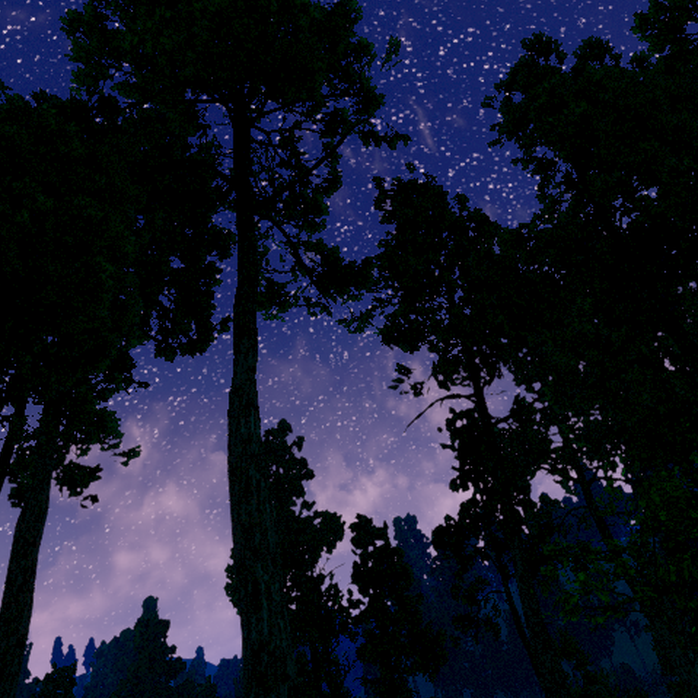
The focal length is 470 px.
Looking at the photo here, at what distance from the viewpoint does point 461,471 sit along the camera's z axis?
37467 mm

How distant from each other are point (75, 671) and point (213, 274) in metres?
69.3

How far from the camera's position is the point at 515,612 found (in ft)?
103

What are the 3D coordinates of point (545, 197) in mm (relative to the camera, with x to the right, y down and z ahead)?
(12553, -9682, 28053)

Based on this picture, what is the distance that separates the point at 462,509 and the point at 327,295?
21919 millimetres

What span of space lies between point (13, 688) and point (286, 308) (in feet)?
51.5

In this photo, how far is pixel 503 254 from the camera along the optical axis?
23.3 meters

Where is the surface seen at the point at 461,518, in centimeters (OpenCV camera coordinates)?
(871, 1290, 3675)

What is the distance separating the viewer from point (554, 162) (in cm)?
2607

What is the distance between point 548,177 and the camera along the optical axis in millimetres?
26461

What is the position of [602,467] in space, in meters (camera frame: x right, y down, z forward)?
(31.90, 14.77, 57.80)

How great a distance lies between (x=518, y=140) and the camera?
29332mm

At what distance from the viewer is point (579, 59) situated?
2669 centimetres

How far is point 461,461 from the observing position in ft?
123

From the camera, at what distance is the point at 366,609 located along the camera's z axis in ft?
135
